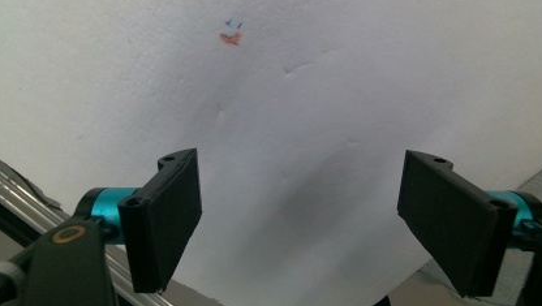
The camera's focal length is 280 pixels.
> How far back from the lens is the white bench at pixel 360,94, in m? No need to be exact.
0.13 m
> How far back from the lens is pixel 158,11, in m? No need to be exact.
0.13 m
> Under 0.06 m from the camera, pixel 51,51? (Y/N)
N
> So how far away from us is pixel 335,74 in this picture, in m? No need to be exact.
0.13 m
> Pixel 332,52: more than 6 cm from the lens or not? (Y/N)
Y
